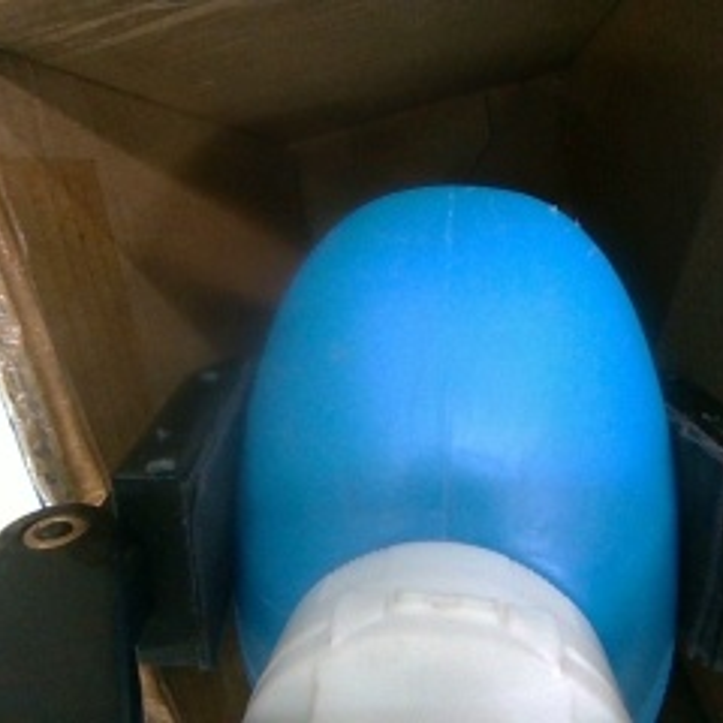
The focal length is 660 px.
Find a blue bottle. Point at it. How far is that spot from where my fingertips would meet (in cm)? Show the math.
Where the fingertips would meet: pixel (423, 406), depth: about 11.4 cm
Blue bottle: pixel (459, 411), depth: about 7.3 cm
Forward = object depth - fingertip depth = 7.3 - 11.4 = -4.1 cm
Right of the fingertips: about 0.1 cm
Down from the fingertips: about -0.2 cm
Straight-line distance = sqrt(forward^2 + right^2 + down^2) = sqrt((-4.1)^2 + 0.1^2 + (-0.2)^2) = 4.1 cm
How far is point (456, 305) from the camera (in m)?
0.079
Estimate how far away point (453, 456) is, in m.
0.072
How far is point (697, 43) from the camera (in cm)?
10.1
